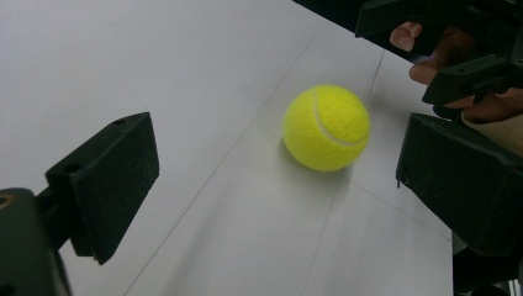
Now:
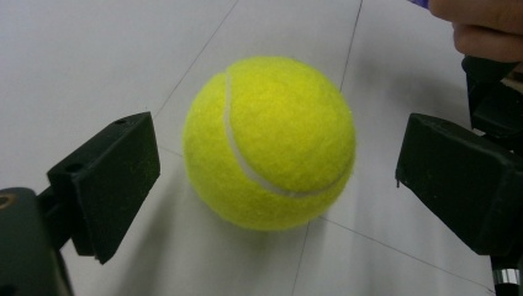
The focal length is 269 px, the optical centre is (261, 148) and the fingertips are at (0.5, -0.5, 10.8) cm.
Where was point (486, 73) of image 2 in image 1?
[447, 114]
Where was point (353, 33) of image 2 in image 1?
[373, 81]
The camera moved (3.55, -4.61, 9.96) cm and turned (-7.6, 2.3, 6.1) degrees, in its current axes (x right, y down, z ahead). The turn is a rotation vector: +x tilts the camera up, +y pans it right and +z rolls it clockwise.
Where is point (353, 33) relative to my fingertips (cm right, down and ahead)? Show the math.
Same point in image 1: (373, 81)
Lens distortion: small
Corrected for the turn = (373, 81) rotated by (7.6, -2.3, -6.1) degrees = (355, 31)
Disparity in x = 355 - 353 = 2 px, too small to triangulate
Estimated depth ≈ 22.0 cm
Right of the camera = (x - centre x) × depth / focal length = (353 - 261) × 22.0 / 269 = 7.5 cm
Down from the camera = (y - centre y) × depth / focal length = (33 - 148) × 22.0 / 269 = -9.4 cm
Offset = (right, down, depth) - fingertips = (7.5, -9.4, 22.0) - (0.5, -0.5, 10.8) = (7.0, -8.9, 11.2) cm
Between the fingers? no
